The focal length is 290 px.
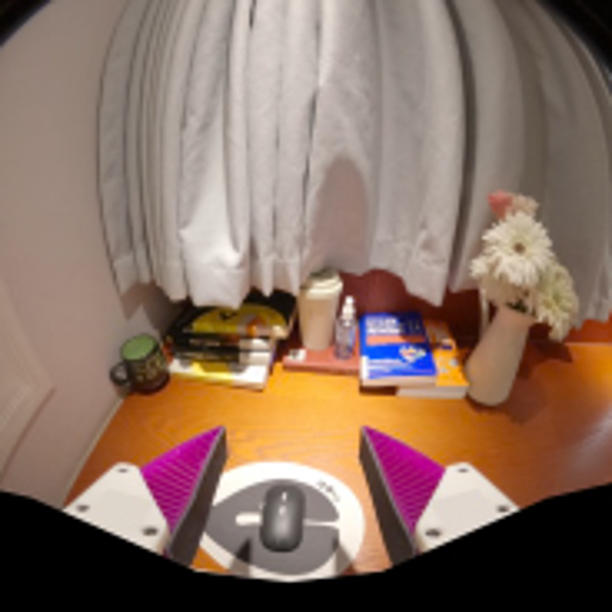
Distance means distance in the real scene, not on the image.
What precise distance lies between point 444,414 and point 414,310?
0.267m

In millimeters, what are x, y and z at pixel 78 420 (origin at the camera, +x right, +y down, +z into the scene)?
(-408, 203, 369)

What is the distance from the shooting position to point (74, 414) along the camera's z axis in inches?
14.32

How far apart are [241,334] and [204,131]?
0.384 m

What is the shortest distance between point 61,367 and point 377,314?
668mm

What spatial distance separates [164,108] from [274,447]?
0.570 meters

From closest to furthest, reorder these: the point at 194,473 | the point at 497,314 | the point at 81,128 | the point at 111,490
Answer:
1. the point at 111,490
2. the point at 194,473
3. the point at 81,128
4. the point at 497,314

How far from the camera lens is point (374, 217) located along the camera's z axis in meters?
0.527

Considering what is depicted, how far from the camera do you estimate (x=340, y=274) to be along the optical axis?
0.643 meters

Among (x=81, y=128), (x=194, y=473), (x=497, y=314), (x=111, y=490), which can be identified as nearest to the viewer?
(x=111, y=490)

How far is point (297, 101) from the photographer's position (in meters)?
0.328

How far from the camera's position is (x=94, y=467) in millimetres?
357

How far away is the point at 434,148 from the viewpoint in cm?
36.1

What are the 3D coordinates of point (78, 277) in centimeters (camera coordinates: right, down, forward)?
(-38.4, -5.3, 37.8)

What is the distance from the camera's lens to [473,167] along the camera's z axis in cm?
40.2

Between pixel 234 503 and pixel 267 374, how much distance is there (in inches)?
10.63

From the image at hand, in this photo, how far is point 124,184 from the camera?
0.427 metres

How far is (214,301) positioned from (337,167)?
0.918 feet

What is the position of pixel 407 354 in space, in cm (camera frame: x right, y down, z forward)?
(20.2, 9.4, 54.9)

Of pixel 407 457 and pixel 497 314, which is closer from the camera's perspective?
pixel 407 457

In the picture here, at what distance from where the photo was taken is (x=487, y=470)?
1.189 ft

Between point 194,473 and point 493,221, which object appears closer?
point 194,473

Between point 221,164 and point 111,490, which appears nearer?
point 111,490
